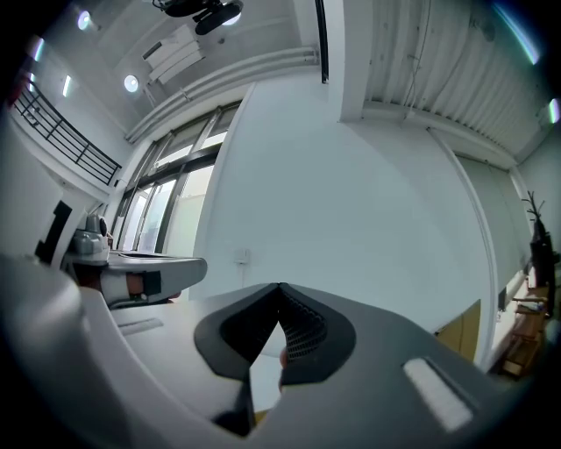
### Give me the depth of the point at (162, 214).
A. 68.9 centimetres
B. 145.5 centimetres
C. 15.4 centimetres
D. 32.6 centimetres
B. 145.5 centimetres

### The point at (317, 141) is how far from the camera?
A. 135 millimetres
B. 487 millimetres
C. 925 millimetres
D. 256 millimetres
C. 925 millimetres

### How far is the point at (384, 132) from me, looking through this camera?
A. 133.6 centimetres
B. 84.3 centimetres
B. 84.3 centimetres

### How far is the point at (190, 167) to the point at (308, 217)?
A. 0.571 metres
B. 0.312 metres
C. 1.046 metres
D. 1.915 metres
D. 1.915 metres

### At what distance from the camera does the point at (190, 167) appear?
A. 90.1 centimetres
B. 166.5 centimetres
B. 166.5 centimetres

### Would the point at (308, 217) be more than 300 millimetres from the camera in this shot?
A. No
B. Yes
B. Yes

